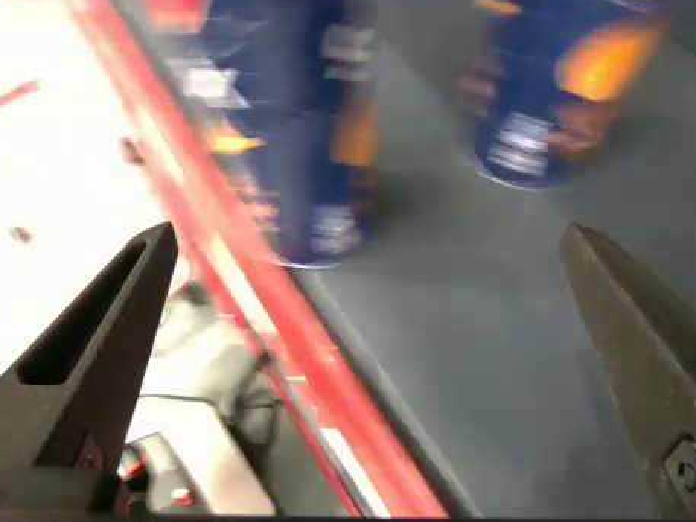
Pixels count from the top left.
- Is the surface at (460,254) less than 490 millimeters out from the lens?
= Yes.
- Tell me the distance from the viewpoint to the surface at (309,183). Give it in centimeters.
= 19.1
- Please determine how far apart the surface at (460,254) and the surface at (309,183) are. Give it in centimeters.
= 10.3
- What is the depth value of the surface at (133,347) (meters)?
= 0.098
